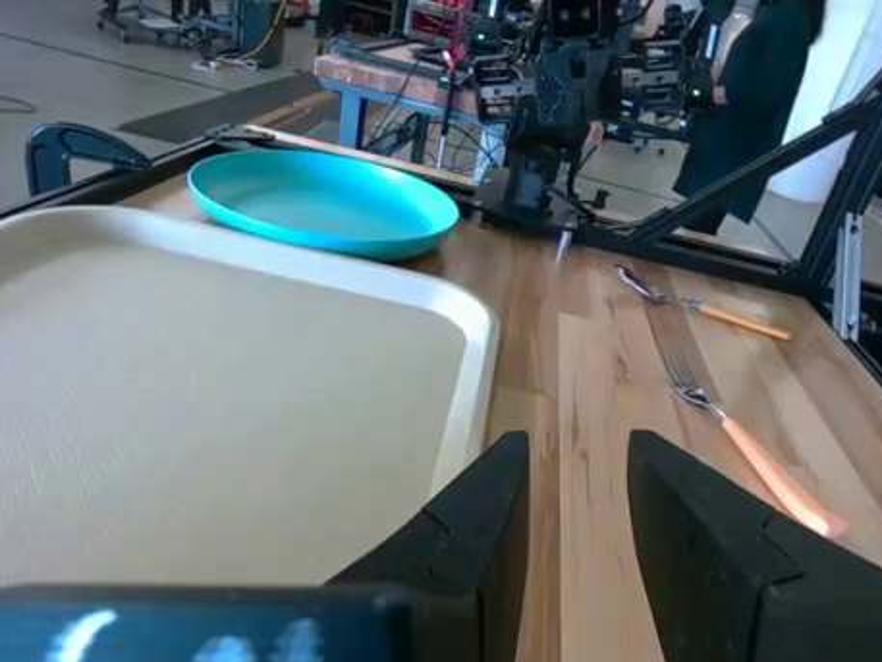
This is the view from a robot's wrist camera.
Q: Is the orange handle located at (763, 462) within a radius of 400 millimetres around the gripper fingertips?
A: Yep.
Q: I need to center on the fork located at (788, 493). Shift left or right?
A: right
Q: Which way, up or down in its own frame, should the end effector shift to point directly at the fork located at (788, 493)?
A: down
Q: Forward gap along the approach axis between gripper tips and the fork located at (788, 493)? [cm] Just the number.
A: 24.4
